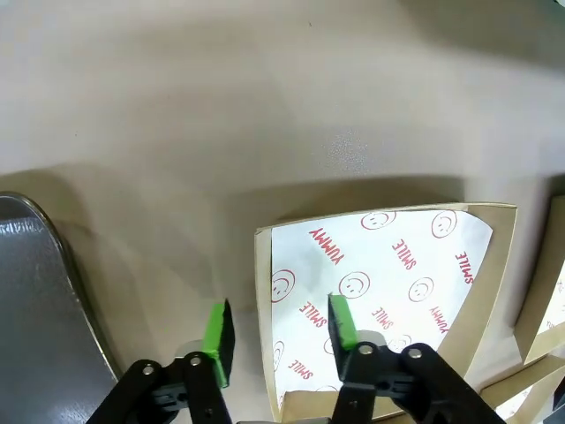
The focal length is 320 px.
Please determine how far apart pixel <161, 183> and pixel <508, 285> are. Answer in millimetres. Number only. 237
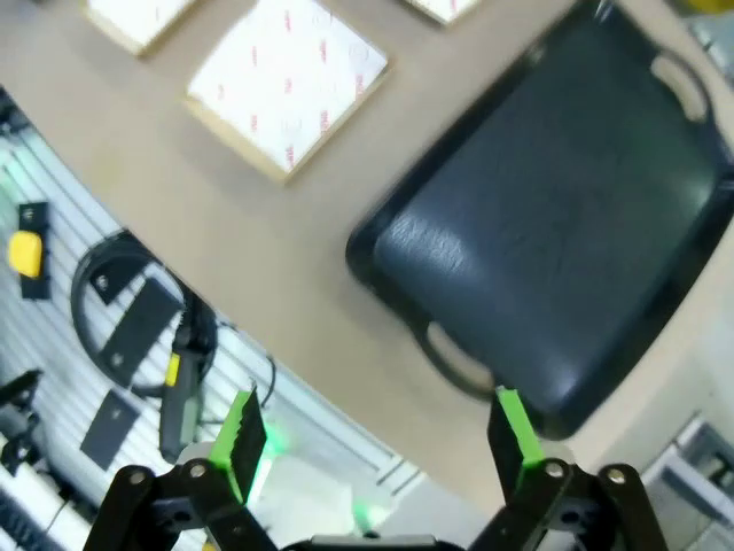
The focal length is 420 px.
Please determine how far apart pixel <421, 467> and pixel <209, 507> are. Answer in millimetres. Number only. 355
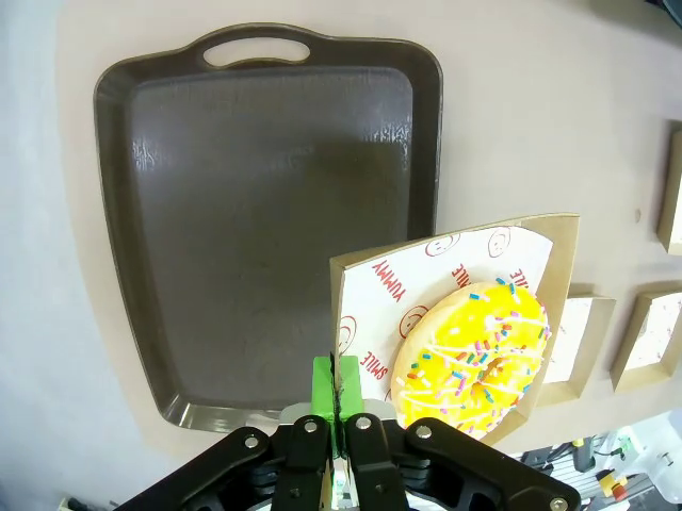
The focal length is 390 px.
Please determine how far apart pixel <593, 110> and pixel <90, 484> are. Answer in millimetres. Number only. 3035
